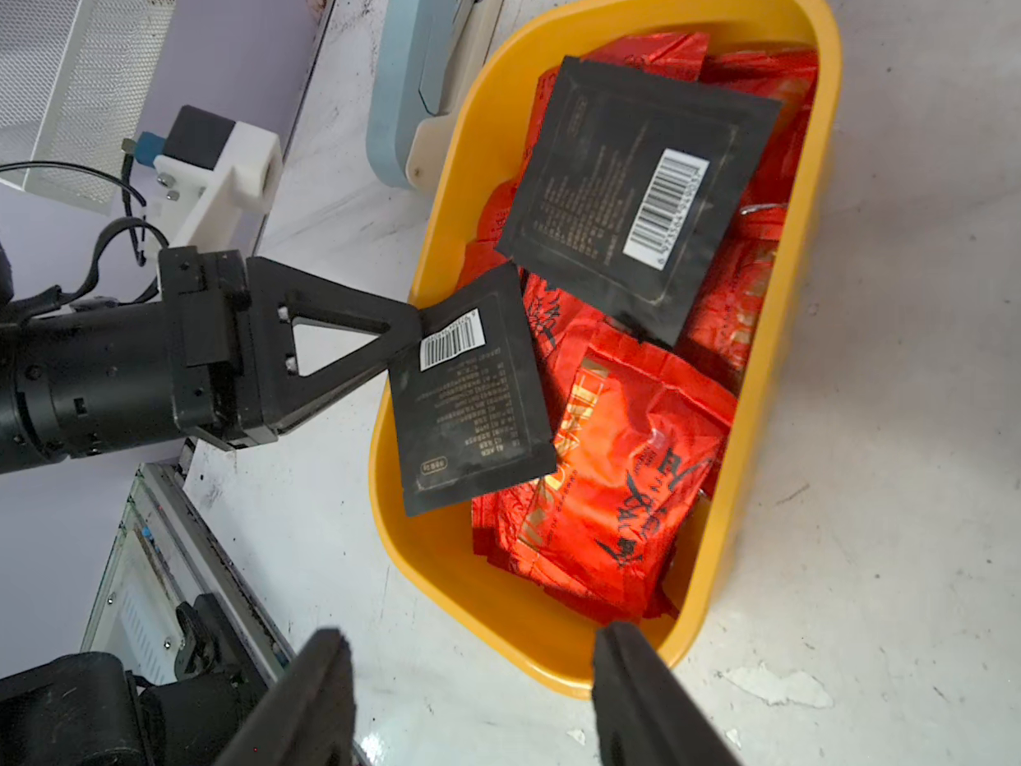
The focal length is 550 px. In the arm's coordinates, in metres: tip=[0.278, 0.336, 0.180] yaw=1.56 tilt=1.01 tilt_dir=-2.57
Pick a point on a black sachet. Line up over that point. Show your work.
Black sachet: pixel (471, 403)
Where the gripper would land: (686, 608)
Error right in the image ≈ -0.084 m
Error up in the image ≈ 0.069 m
Image right, in the arm's axes = (cos(yaw), sin(yaw)) = (cos(1.56), sin(1.56)) = (0.011, 1.000)
Image up, in the arm's axes = (-sin(yaw), cos(yaw)) = (-1.000, 0.011)
Move = error right × image right + error up × image up = -0.084 × (0.011, 1.000) + 0.069 × (-1.000, 0.011) = (-0.070, -0.083) m
New position = tip + move = (0.278, 0.336) + (-0.070, -0.083) = (0.208, 0.253) m
Distance to move = √((-0.070)² + (-0.083)²) = 0.109 m
Lined up before the move (within 0.02 m)? 0.109 ≥ 0.02, so no
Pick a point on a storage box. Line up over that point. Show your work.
Storage box: pixel (460, 173)
Where the gripper would land: (686, 608)
Error right in the image ≈ -0.093 m
Error up in the image ≈ 0.180 m
Image right, in the arm's axes = (cos(yaw), sin(yaw)) = (cos(1.56), sin(1.56)) = (0.011, 1.000)
Image up, in the arm's axes = (-sin(yaw), cos(yaw)) = (-1.000, 0.011)
Move = error right × image right + error up × image up = -0.093 × (0.011, 1.000) + 0.180 × (-1.000, 0.011) = (-0.181, -0.091) m
New position = tip + move = (0.278, 0.336) + (-0.181, -0.091) = (0.097, 0.245) m
Distance to move = √((-0.181)² + (-0.091)²) = 0.203 m
Lined up before the move (within 0.02 m)? 0.203 ≥ 0.02, so no
